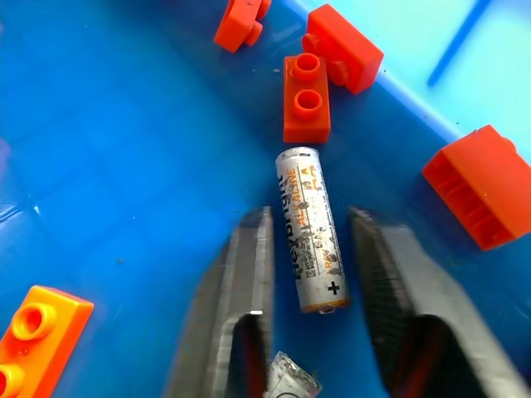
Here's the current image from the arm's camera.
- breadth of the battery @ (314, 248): 0.014 m
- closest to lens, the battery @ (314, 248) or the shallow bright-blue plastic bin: the battery
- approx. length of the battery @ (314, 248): 0.051 m
